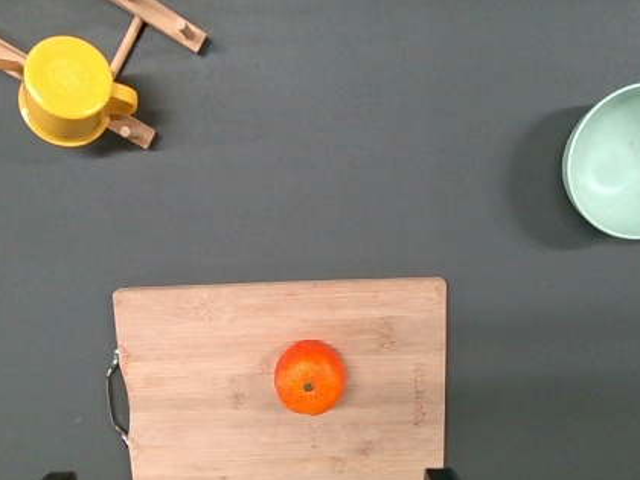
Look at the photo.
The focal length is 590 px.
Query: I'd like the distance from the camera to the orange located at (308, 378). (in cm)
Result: 52.9 cm
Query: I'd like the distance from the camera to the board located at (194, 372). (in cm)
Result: 59.2 cm
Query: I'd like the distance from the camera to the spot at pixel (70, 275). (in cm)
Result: 58.6 cm
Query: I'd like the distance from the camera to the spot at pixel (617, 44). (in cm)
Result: 57.1 cm
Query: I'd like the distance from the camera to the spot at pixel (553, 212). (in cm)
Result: 58.8 cm
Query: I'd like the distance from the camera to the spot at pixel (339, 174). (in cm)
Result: 58.0 cm
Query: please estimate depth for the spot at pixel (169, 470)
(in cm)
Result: 60.3 cm
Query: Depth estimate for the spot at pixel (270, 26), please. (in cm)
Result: 56.2 cm
